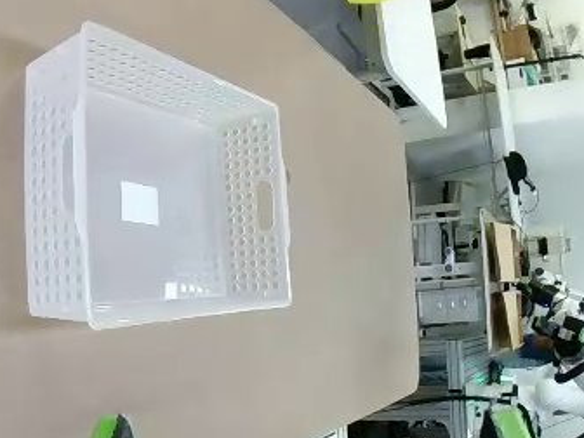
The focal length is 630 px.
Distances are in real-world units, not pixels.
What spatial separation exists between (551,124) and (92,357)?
454.1 centimetres

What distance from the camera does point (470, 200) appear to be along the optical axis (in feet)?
15.611

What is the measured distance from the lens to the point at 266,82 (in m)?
0.803

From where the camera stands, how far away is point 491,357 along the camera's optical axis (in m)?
2.725

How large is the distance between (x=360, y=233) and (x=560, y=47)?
13.845 ft

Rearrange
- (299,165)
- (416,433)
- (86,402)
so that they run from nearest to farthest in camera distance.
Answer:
(86,402) < (299,165) < (416,433)

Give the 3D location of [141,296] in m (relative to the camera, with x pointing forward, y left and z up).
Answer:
(0.544, 0.133, -0.068)

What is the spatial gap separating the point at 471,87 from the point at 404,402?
2429 mm

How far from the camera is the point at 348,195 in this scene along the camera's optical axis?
100.8cm

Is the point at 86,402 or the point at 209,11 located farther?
the point at 209,11

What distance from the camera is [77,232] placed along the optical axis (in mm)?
395

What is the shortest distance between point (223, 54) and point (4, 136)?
34.1cm

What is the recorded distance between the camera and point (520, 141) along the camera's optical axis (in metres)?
4.638

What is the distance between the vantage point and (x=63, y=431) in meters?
0.441

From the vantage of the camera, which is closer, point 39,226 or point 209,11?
point 39,226

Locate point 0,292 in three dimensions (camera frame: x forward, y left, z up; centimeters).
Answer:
(41.0, 20.5, -5.0)

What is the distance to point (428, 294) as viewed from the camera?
311.5cm

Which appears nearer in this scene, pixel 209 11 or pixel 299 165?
pixel 209 11

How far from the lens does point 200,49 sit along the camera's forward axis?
674 mm

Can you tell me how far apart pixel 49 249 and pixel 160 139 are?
8.18 inches

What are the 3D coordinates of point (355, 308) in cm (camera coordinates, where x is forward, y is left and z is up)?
(97.7, -9.9, -14.0)

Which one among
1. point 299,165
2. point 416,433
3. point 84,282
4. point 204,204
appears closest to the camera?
point 84,282

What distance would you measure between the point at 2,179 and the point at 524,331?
96.39 inches
